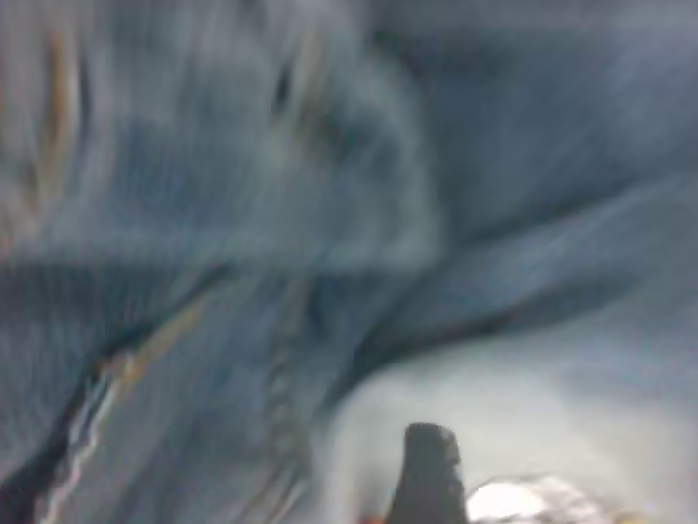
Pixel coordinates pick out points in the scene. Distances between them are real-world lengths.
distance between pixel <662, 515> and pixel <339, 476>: 9 centimeters
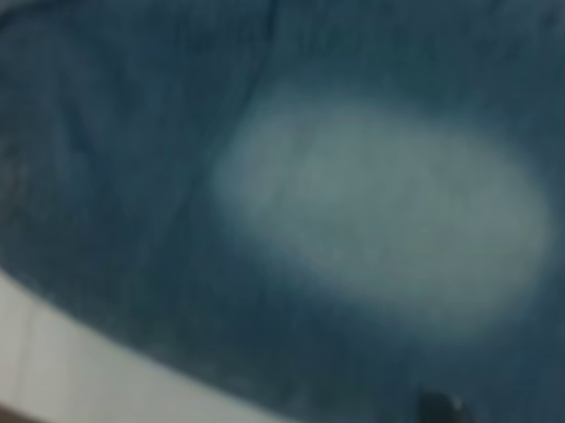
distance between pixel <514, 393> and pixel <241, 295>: 14 centimeters
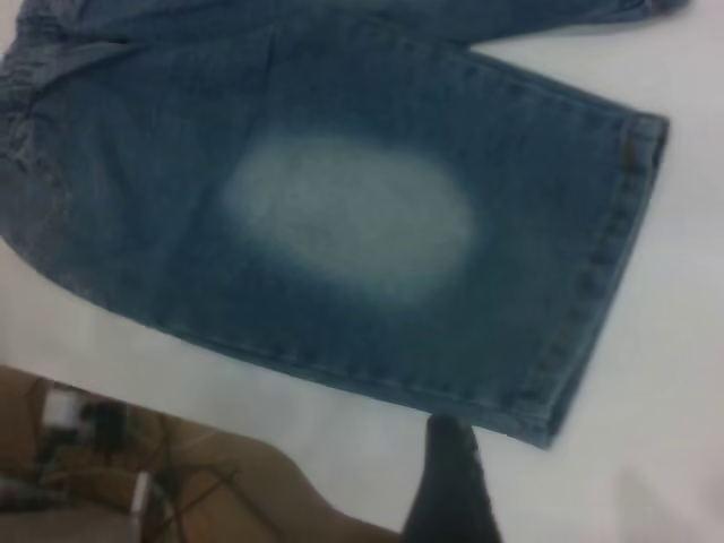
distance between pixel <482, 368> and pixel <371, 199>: 12 centimeters
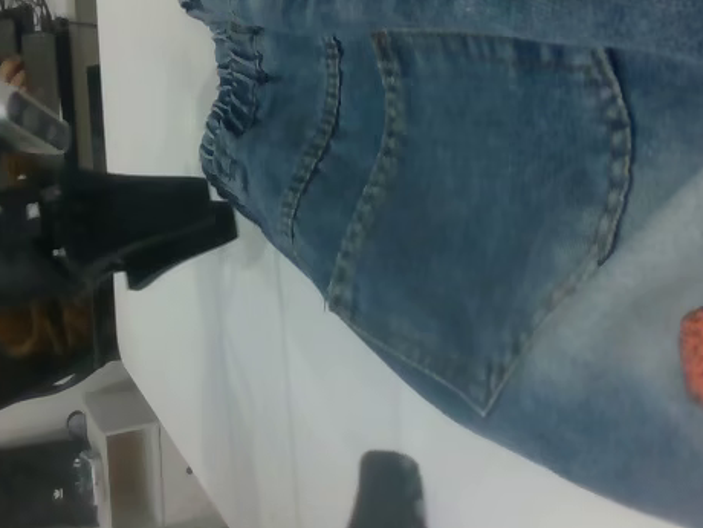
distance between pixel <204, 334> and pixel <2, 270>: 26 centimeters
